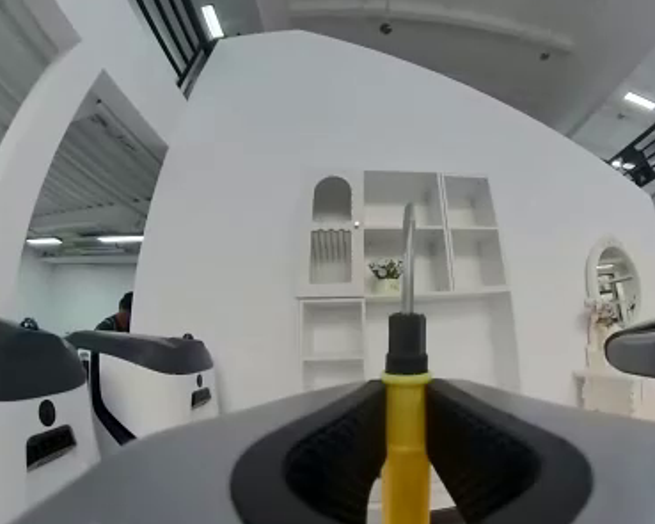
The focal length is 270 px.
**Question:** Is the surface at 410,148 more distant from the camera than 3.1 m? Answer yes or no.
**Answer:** no

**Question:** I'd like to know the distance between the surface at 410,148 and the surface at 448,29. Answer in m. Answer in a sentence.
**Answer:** The surface at 410,148 and the surface at 448,29 are 4.23 m apart.

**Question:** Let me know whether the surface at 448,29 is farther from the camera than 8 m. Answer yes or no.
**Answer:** no

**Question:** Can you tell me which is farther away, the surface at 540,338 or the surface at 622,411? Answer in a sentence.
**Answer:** Given the surface at 540,338 and the surface at 622,411, the farther one from the lens is the surface at 540,338.

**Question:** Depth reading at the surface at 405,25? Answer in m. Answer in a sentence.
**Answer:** In this image, the depth of the surface at 405,25 is roughly 3.69 m.

